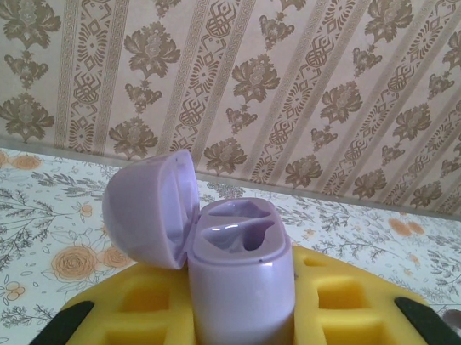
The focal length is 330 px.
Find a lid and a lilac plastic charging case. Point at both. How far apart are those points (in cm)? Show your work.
Lid: pixel (150, 200), depth ≈ 6.4 cm
Lilac plastic charging case: pixel (236, 245), depth ≈ 7.3 cm
Offset across the image ≈ 2.0 cm
Depth offset = 7.3 − 6.4 = 0.9 cm
Distance = √(offset across the image² + depth offset²) = √(2.0² + 0.9²) = 2.2 cm
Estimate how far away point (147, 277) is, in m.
0.072
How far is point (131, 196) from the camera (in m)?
0.065
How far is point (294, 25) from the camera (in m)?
0.425
